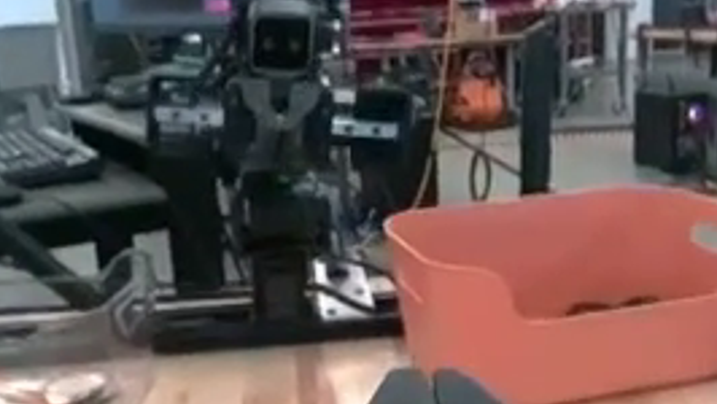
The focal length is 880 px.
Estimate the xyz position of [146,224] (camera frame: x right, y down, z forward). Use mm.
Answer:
(-297, 34, 1221)

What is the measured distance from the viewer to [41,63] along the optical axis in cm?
443.3

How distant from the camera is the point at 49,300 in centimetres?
79.9

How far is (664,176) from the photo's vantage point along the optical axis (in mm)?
5016

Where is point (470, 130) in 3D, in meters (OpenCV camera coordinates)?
(0.688, -0.431, 5.474)

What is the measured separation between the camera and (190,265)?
46.83 inches

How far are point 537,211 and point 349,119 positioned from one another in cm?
23.4

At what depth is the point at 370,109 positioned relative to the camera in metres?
0.650

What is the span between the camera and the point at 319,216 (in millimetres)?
771

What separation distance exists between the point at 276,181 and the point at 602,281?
31.3cm

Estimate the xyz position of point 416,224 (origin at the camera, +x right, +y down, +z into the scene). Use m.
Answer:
(0.049, 0.021, 0.757)

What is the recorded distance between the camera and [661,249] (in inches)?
30.84

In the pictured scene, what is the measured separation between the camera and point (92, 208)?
116.4 cm

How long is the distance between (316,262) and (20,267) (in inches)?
11.81

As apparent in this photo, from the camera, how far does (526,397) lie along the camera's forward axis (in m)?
0.627

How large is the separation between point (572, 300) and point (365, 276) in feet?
0.698

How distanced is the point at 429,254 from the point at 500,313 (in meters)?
0.171
